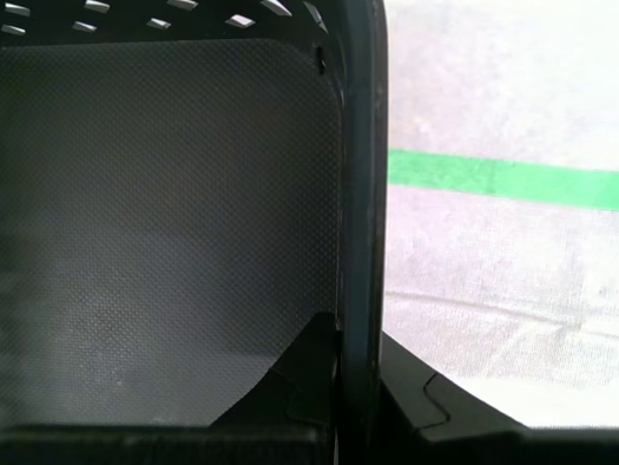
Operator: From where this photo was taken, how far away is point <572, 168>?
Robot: 23.6 cm
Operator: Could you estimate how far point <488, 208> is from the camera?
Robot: 24.4 cm
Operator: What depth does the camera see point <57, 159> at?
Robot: 17.8 cm
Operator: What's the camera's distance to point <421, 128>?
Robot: 25.3 cm
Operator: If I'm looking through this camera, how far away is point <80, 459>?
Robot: 3.4 cm
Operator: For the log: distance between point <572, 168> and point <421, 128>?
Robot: 7.9 cm
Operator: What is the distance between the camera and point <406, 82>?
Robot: 25.5 cm
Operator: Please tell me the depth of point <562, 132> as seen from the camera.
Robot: 23.8 cm
